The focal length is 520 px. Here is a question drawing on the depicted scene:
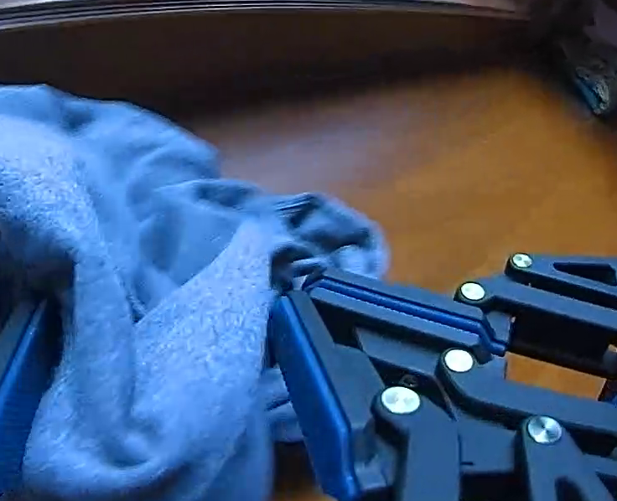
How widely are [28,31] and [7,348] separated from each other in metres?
0.26

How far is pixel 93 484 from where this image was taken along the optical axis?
0.283 feet

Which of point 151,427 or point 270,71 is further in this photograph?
point 270,71

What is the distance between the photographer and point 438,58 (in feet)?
2.23

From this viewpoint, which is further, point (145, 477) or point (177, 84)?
point (177, 84)

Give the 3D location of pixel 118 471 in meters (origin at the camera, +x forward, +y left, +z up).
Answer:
(0.088, 0.033, -0.044)

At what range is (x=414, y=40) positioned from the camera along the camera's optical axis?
59.6 cm

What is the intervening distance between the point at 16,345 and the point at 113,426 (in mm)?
24

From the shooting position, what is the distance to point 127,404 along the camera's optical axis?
0.09 metres

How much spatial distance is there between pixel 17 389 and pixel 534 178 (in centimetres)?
63.4

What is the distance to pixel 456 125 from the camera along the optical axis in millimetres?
585

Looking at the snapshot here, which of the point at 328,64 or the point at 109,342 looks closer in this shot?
the point at 109,342

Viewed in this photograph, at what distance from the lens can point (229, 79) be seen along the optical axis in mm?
425

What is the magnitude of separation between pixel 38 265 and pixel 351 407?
0.06 metres

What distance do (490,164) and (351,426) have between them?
21.40 inches

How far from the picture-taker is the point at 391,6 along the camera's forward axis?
50.7 cm

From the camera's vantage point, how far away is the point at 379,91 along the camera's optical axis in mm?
547

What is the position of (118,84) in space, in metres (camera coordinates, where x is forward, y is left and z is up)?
(0.345, 0.137, 0.121)

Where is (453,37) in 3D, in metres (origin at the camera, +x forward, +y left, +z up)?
(0.666, -0.216, 0.282)

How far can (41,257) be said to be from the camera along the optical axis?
8.8cm

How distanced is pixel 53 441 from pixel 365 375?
59mm
